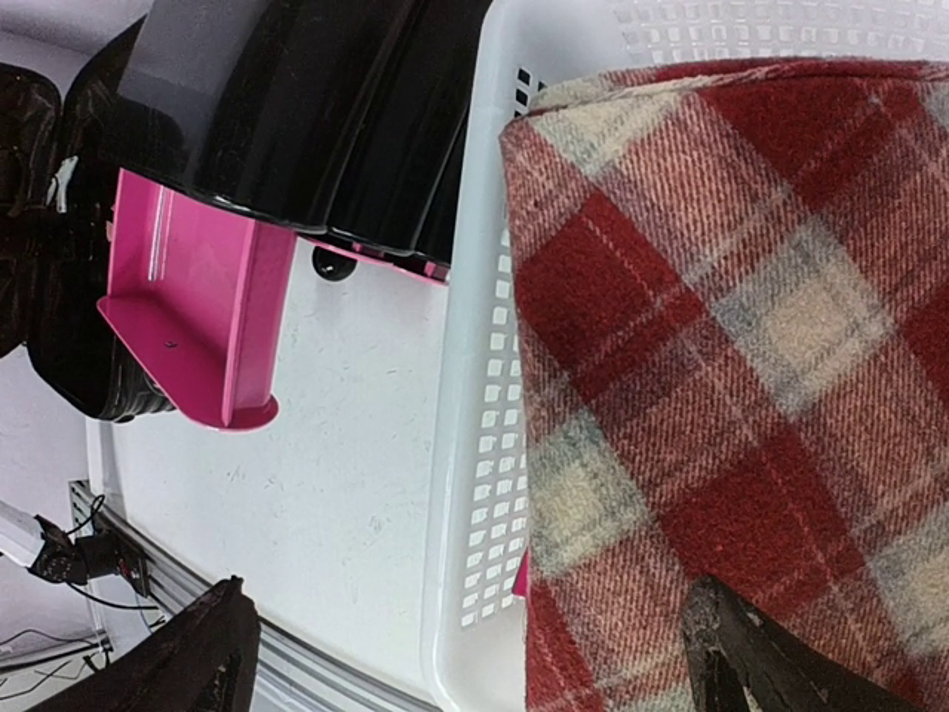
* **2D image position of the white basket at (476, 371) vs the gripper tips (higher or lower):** Higher.
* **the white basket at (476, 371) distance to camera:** 19.5 cm.
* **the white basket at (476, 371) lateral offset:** Right 0.4 cm.
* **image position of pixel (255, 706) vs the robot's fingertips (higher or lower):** Lower.
